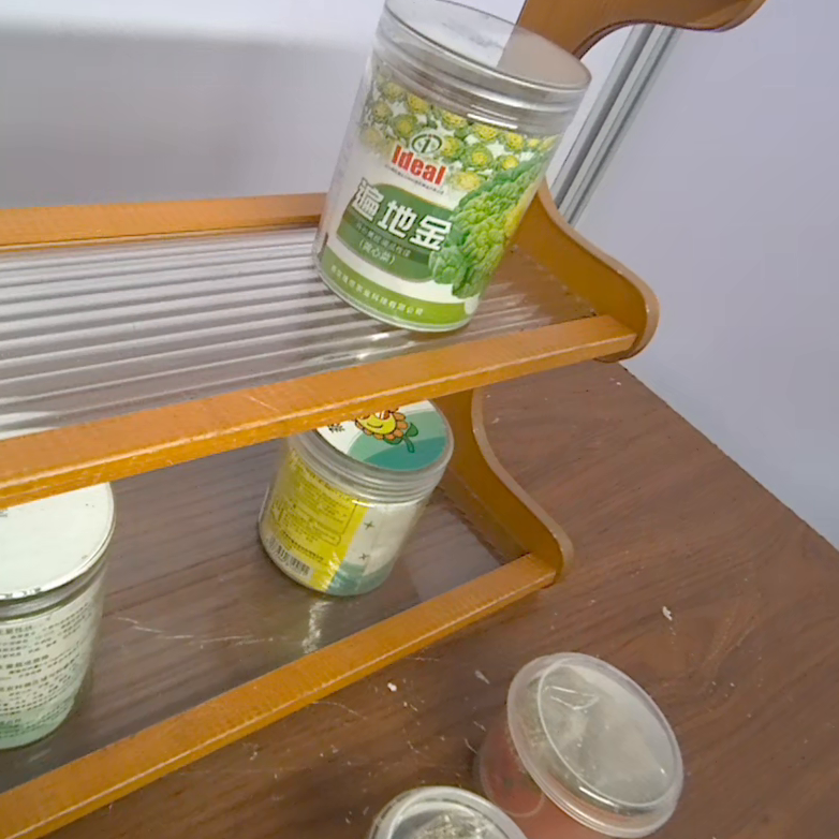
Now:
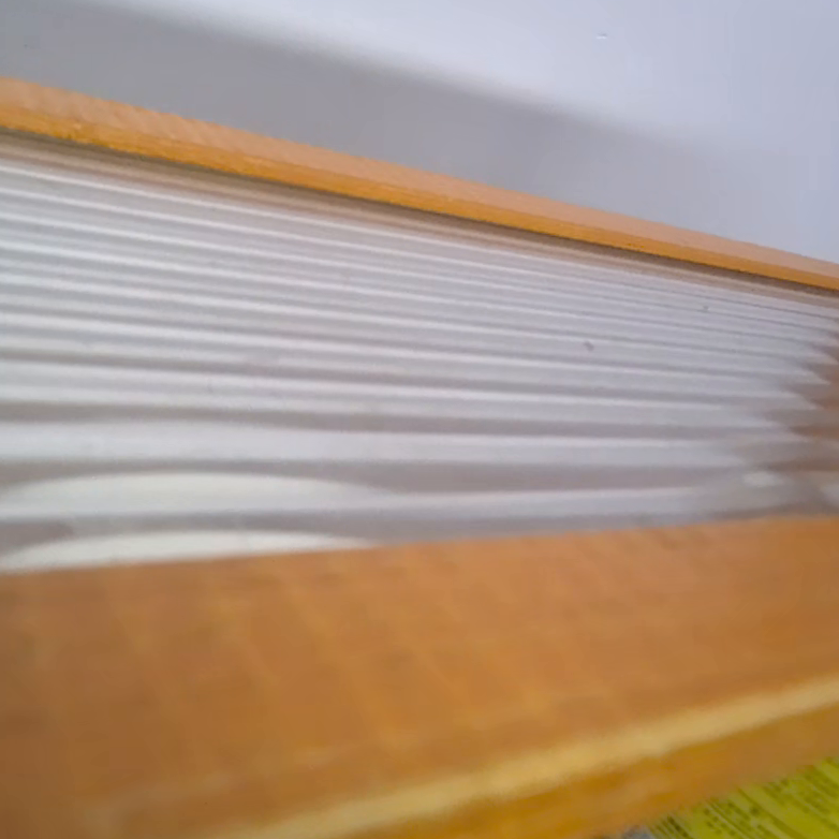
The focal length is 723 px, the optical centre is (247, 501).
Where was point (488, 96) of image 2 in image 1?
[215, 47]
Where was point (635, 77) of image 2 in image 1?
[331, 15]
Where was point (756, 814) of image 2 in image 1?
[311, 521]
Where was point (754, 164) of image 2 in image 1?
hidden
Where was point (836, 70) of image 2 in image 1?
out of view
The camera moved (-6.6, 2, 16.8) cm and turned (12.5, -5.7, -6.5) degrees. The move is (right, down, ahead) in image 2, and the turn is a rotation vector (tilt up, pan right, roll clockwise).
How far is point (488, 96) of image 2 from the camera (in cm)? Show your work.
Same point in image 1: (215, 47)
Lens distortion: small, but non-square pixels can throw off triangulation
Depth by eye: about 36.5 cm
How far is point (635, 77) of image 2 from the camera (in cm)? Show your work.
Same point in image 1: (331, 15)
Lens distortion: small, but non-square pixels can throw off triangulation
Depth by eye: about 38.7 cm
